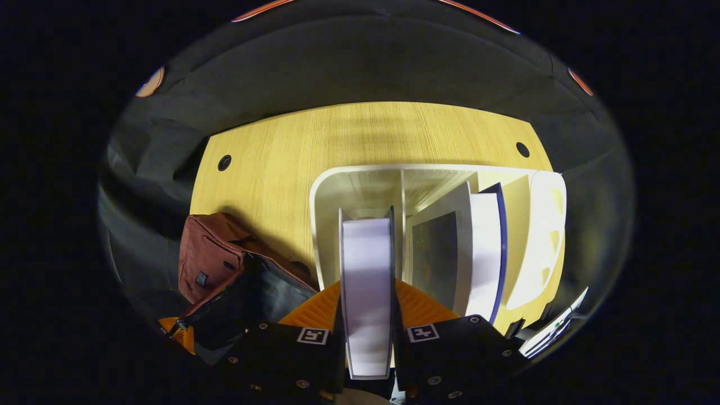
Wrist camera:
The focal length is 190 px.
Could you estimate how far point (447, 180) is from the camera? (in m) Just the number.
0.195
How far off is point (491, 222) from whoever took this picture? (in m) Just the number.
0.099
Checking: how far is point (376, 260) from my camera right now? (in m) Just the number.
0.113
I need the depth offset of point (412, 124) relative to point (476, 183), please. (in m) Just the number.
0.200
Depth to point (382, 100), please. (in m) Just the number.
0.378
